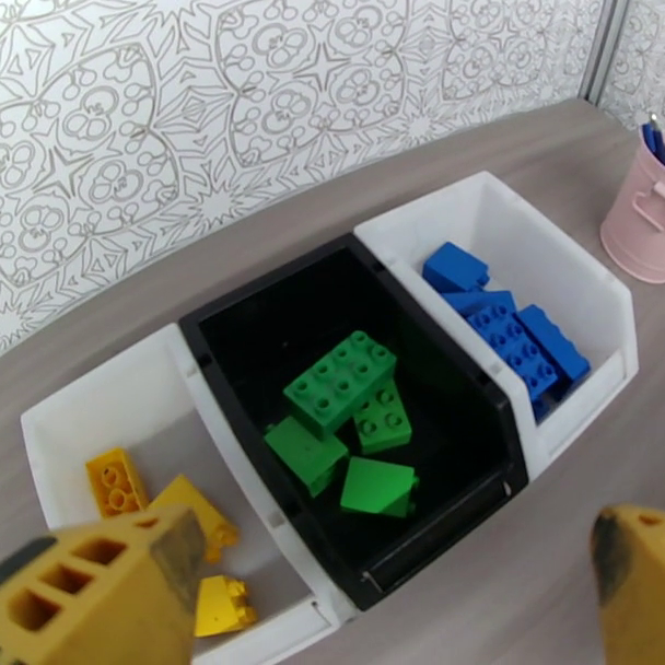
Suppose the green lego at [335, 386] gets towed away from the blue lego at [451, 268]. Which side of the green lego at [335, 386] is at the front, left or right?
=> left
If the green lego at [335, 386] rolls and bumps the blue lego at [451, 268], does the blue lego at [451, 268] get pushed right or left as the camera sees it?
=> right
